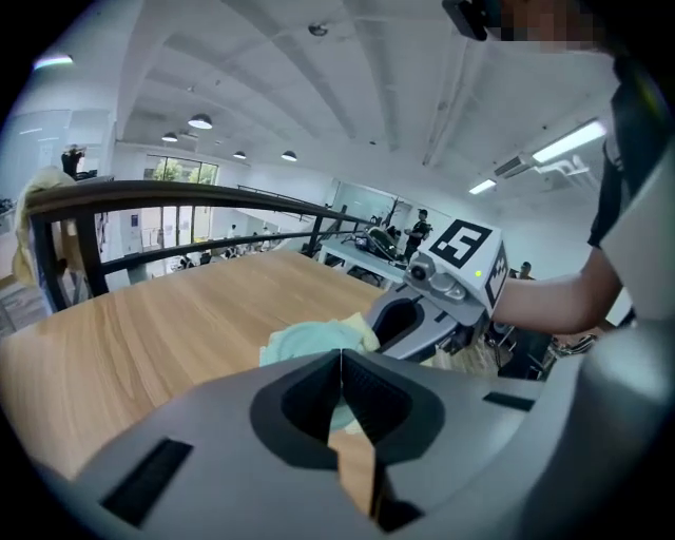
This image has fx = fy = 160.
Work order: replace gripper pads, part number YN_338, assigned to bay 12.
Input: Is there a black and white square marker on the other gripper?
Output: Yes, there is
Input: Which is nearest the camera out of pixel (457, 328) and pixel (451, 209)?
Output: pixel (457, 328)
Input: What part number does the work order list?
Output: YN_338
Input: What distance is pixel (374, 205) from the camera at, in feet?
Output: It's about 17.1 ft away.
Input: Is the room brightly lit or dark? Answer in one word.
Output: Bright
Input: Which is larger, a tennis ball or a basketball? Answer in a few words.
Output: A basketball
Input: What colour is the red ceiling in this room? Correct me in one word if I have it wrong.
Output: White
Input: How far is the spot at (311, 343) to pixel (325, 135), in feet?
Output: Around 20.6 ft, point to point.
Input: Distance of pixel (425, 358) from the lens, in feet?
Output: Its depth is about 0.4 ft.
